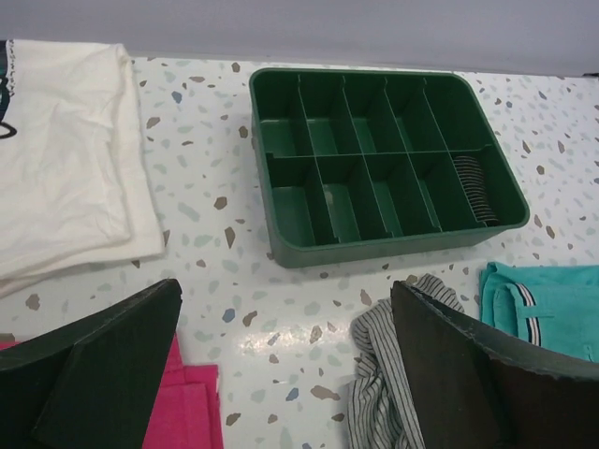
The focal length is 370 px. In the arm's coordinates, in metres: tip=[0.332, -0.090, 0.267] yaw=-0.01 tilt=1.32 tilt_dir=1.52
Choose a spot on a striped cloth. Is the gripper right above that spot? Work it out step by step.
Striped cloth: pixel (381, 413)
Where the gripper would land: (249, 362)
Offset right in the image ≈ 0.131 m
Offset up in the image ≈ -0.048 m
Image right, in the arm's axes = (cos(yaw), sin(yaw)) = (cos(-0.01), sin(-0.01)) = (1.000, -0.010)
Image up, in the arm's axes = (-sin(yaw), cos(yaw)) = (0.010, 1.000)
Move = offset right × image right + offset up × image up = 0.131 × (1.000, -0.010) + (-0.048) × (0.010, 1.000) = (0.131, -0.049) m
Goal = tip + move = (0.332, -0.090) + (0.131, -0.049) = (0.463, -0.139) m
Length of the move = √(0.131² + (-0.049)²) = 0.140 m
Lined up (within 0.02 m)? 0.140 ≥ 0.02, so no
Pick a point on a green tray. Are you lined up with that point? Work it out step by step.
Green tray: pixel (358, 149)
Where the gripper would land: (249, 362)
Offset right in the image ≈ 0.110 m
Offset up in the image ≈ 0.237 m
Image right, in the arm's axes = (cos(yaw), sin(yaw)) = (cos(-0.01), sin(-0.01)) = (1.000, -0.010)
Image up, in the arm's axes = (-sin(yaw), cos(yaw)) = (0.010, 1.000)
Move = offset right × image right + offset up × image up = 0.110 × (1.000, -0.010) + 0.237 × (0.010, 1.000) = (0.112, 0.236) m
Goal = tip + move = (0.332, -0.090) + (0.112, 0.236) = (0.444, 0.146) m
Length of the move = √(0.112² + 0.236²) = 0.261 m
Lined up (within 0.02 m)? 0.261 ≥ 0.02, so no
